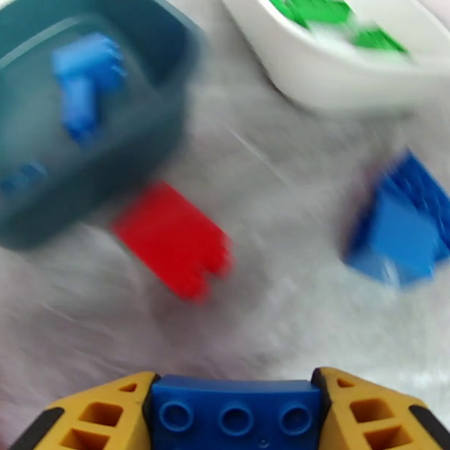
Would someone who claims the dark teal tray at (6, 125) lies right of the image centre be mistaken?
yes
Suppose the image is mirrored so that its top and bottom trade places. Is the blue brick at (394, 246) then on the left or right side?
right
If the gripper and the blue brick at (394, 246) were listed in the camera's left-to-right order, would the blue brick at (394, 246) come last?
yes
